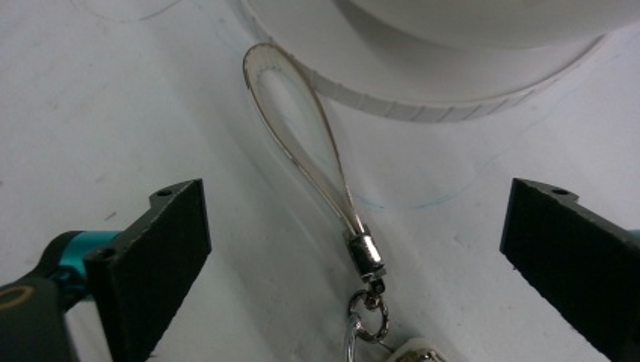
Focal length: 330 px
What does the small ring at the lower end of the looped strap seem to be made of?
shiny silver metal
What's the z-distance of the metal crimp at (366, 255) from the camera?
11.7 centimeters.
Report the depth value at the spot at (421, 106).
11.5 centimeters.
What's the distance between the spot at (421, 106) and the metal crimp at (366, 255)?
5.7 centimeters.
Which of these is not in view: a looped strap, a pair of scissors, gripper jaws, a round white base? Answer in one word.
scissors
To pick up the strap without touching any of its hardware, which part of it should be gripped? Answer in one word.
loop
